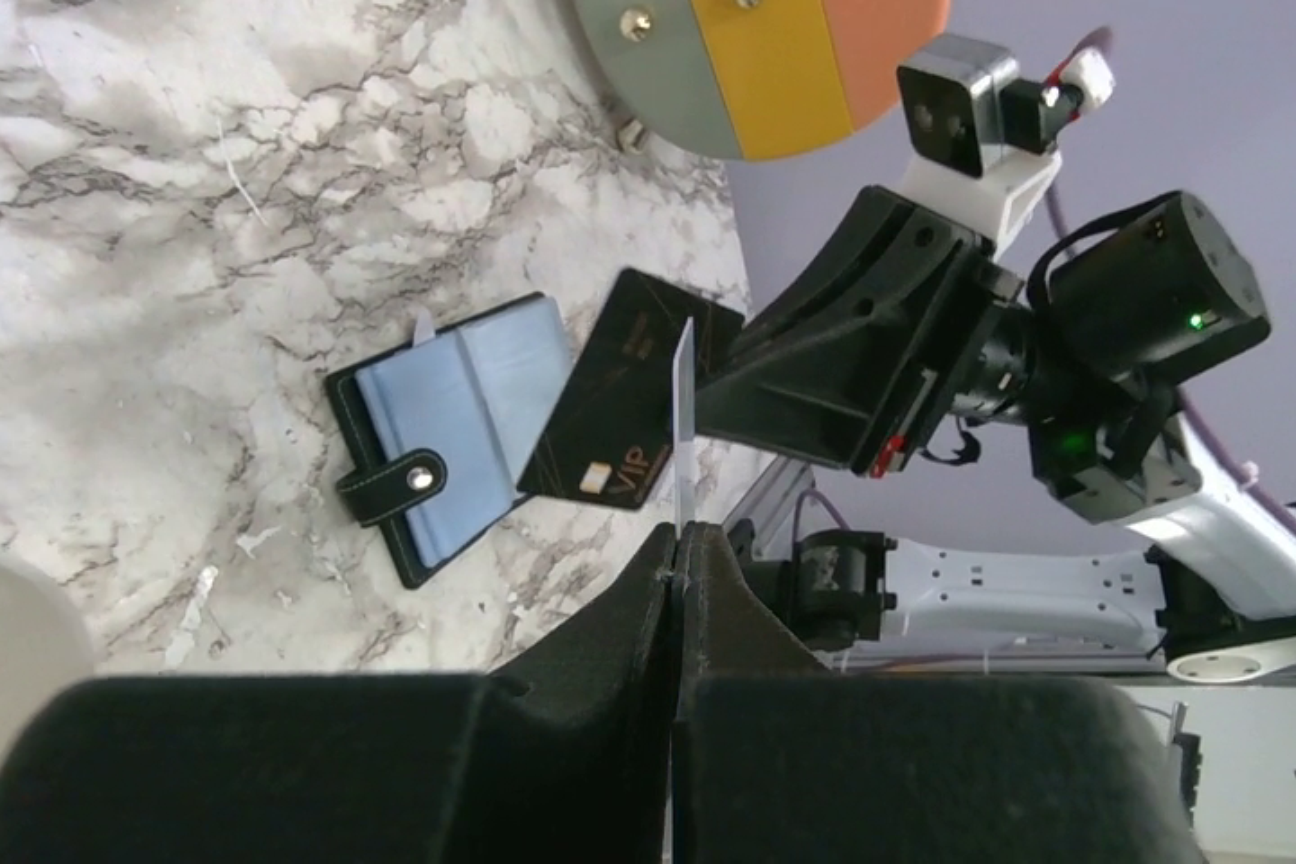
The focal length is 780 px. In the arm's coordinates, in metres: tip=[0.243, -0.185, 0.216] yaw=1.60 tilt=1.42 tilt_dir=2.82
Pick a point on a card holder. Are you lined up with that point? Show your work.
Card holder: pixel (418, 463)
Spot straight below the gripper: (53, 595)
Offset right in the picture ≈ 0.102 m
Offset up in the picture ≈ 0.064 m
Picture right, in the arm's axes = (cos(yaw), sin(yaw)) = (cos(1.60), sin(1.60)) = (-0.029, 1.000)
Picture up, in the arm's axes = (-sin(yaw), cos(yaw)) = (-1.000, -0.029)
Move = offset right · picture right + offset up · picture up = 0.102 · (-0.029, 1.000) + 0.064 · (-1.000, -0.029) = (-0.067, 0.100) m
Target = tip + move = (0.243, -0.185) + (-0.067, 0.100) = (0.176, -0.085) m
Distance to move = √((-0.067)² + 0.100²) = 0.120 m
Lined up (within 0.02 m)? 0.120 ≥ 0.02, so no
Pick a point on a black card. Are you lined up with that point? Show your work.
Black card: pixel (603, 445)
Spot straight below the gripper: (53, 595)
Offset right in the picture ≈ 0.086 m
Offset up in the picture ≈ 0.054 m
Picture right, in the arm's axes = (cos(yaw), sin(yaw)) = (cos(1.60), sin(1.60)) = (-0.029, 1.000)
Picture up, in the arm's axes = (-sin(yaw), cos(yaw)) = (-1.000, -0.029)
Move = offset right · picture right + offset up · picture up = 0.086 · (-0.029, 1.000) + 0.054 · (-1.000, -0.029) = (-0.056, 0.084) m
Target = tip + move = (0.243, -0.185) + (-0.056, 0.084) = (0.187, -0.101) m
Distance to move = √((-0.056)² + 0.084²) = 0.101 m
Lined up (within 0.02 m)? 0.101 ≥ 0.02, so no
